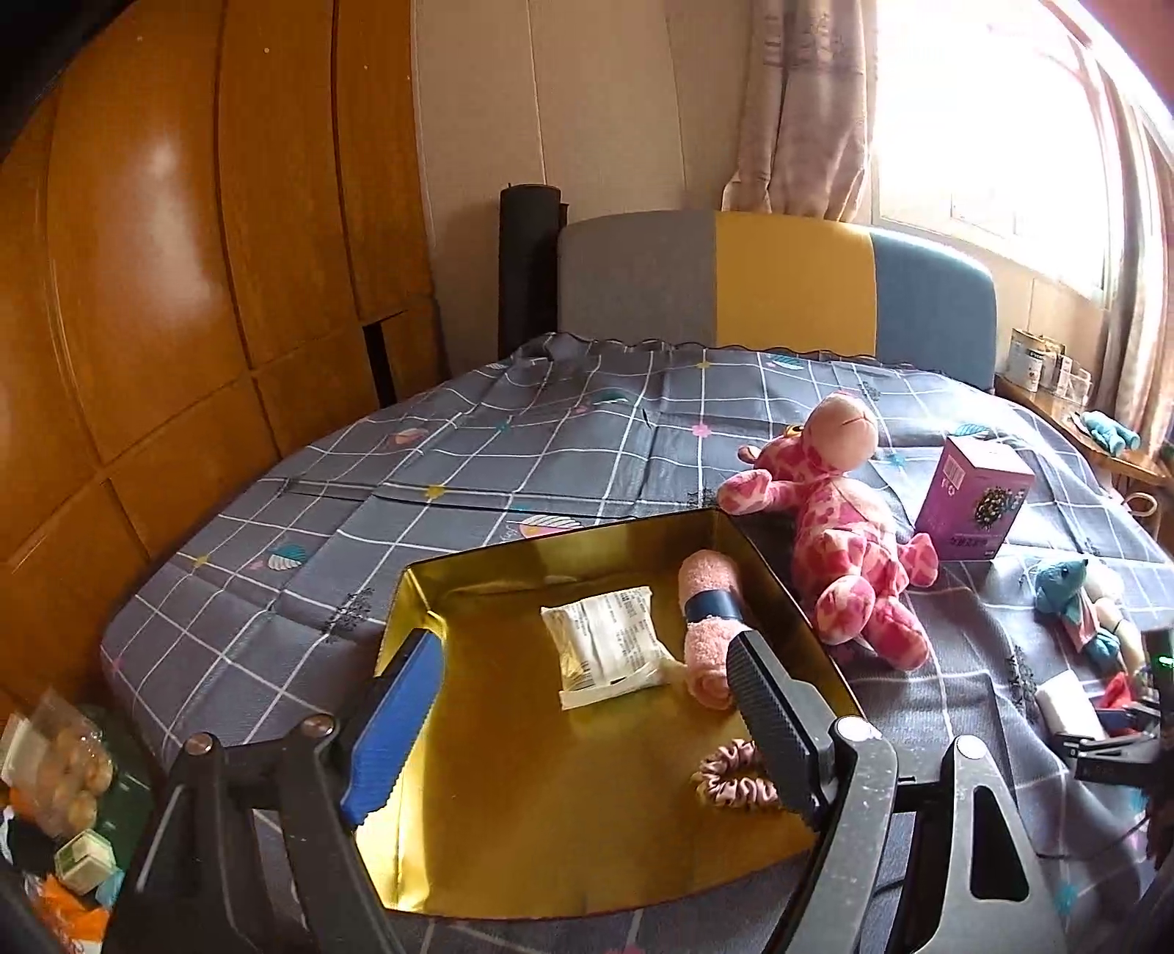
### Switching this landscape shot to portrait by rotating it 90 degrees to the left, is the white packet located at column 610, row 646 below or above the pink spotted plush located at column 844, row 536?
below

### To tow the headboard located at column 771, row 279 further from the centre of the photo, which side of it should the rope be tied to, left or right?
right

